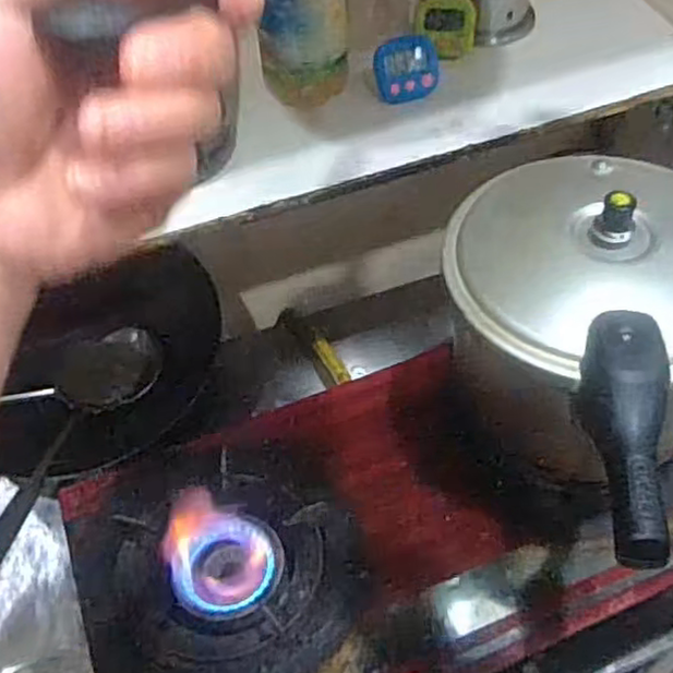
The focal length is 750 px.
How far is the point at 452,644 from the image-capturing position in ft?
2.288

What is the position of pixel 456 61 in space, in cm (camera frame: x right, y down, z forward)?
(14.2, -31.9, 89.5)

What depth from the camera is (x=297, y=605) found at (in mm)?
719

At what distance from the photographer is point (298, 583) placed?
732mm

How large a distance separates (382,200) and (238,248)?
24.8cm

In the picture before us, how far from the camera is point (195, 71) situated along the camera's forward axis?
230 millimetres

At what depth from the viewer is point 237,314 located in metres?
1.209

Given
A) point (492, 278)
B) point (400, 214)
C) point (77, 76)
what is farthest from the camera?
point (400, 214)

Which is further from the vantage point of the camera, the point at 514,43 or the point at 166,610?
the point at 514,43

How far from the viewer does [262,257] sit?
3.967ft

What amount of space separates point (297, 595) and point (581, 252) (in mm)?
422

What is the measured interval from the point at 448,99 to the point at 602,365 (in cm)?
41.1

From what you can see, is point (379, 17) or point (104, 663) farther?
point (379, 17)

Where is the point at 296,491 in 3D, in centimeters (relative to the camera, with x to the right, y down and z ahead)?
(-4.2, 16.6, 78.7)

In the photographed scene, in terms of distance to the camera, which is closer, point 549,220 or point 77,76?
point 77,76

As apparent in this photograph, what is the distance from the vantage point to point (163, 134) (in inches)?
8.96

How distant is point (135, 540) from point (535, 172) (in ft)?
1.783

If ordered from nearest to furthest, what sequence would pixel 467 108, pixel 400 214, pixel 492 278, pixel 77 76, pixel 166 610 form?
pixel 77 76 → pixel 492 278 → pixel 166 610 → pixel 467 108 → pixel 400 214

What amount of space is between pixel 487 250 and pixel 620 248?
114mm

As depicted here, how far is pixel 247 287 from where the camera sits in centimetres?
120.3

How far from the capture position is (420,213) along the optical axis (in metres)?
1.249

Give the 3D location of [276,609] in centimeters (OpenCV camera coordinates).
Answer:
(-5.9, 27.0, 72.0)

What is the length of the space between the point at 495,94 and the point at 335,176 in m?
0.214
